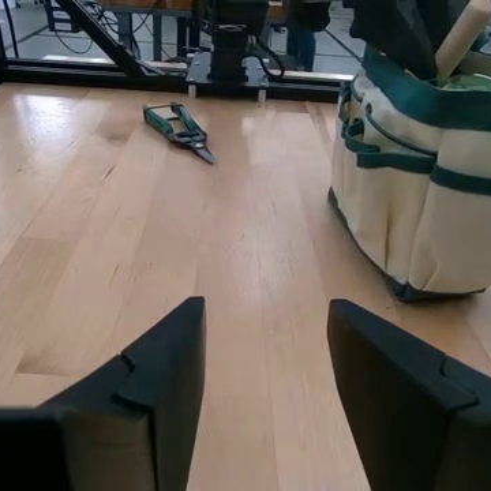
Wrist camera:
Prompt: Required end-effector translation to the bag at [456, 177] (cm)? Reply in plain English.
Response: Approximately 11.6 cm right, 0.4 cm up and 15.1 cm forward.

